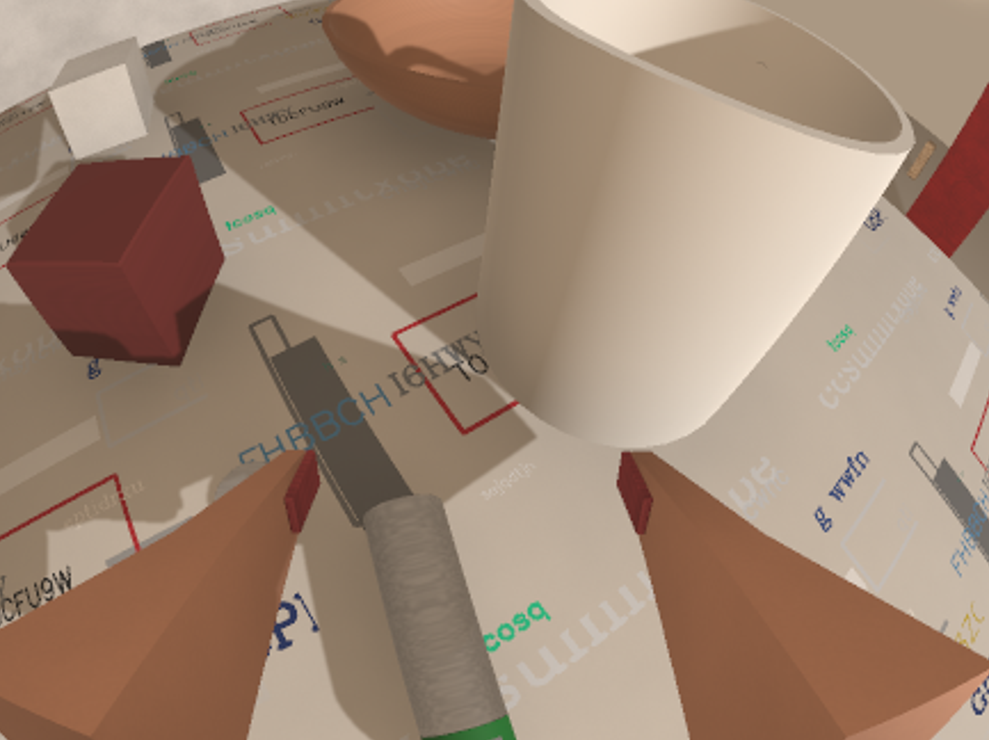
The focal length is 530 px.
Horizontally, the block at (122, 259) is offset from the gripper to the left.
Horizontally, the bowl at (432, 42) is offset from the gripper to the left.
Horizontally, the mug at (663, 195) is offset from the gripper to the right.
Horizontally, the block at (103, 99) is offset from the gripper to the left.
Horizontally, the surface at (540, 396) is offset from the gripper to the right.
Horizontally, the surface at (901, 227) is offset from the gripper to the right.
